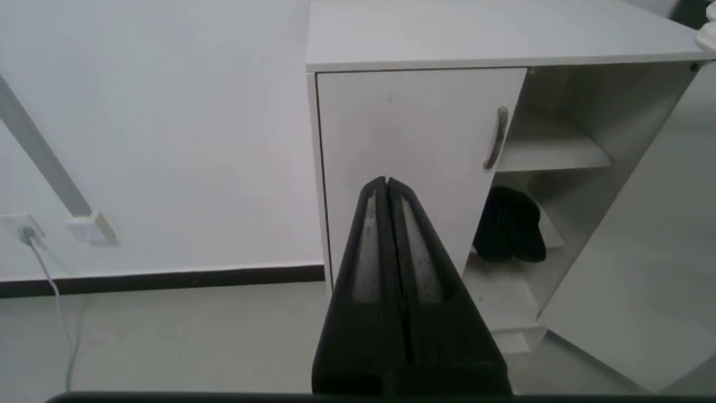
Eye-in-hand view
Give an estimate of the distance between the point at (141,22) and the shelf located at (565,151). 711 mm
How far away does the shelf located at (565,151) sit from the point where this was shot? 596 mm
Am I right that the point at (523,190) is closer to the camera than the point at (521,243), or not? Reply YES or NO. NO
